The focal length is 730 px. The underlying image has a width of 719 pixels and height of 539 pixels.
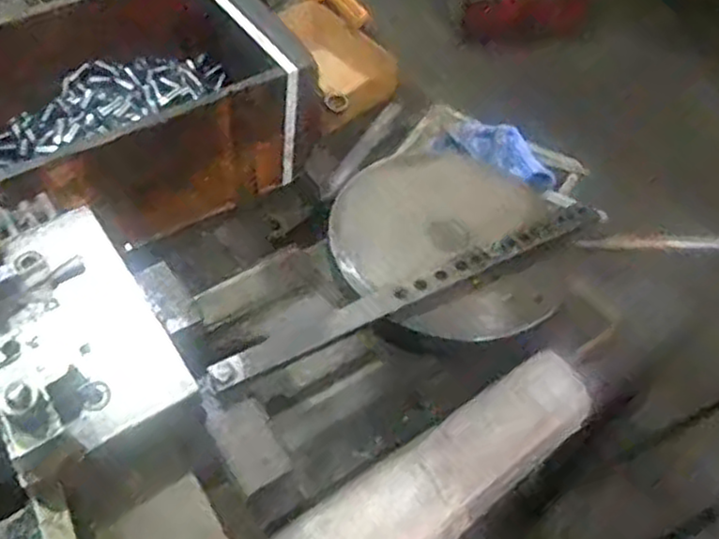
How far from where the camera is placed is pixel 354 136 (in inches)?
36.29

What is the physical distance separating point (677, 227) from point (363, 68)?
2.07 metres

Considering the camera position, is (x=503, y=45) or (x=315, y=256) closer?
(x=315, y=256)

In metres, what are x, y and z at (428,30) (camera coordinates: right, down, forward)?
(0.218, -0.772, 2.355)

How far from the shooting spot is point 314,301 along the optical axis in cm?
60.2

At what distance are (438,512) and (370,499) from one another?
0.06 m

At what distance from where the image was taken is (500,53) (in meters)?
2.39

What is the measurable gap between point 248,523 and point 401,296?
7.64 inches

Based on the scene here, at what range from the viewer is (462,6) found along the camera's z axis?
228.7cm

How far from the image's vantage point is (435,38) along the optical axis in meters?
2.38

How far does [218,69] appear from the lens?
0.87m

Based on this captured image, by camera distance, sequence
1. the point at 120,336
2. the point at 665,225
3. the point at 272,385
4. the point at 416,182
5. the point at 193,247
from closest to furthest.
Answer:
the point at 120,336, the point at 272,385, the point at 416,182, the point at 193,247, the point at 665,225

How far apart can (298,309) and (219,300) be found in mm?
65

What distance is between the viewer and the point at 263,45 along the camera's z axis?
27.85 inches

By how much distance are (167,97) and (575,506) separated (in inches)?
34.35

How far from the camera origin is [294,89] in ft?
2.30

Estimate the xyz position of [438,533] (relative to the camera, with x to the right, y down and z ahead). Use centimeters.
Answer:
(5.9, 20.6, 60.7)

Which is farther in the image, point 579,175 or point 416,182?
point 579,175

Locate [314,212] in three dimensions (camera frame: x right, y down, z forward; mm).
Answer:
(-50, -63, 794)

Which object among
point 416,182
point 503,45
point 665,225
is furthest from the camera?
point 665,225

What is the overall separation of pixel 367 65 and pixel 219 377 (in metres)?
0.54

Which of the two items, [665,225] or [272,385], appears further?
[665,225]

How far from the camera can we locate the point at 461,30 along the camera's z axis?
2343mm
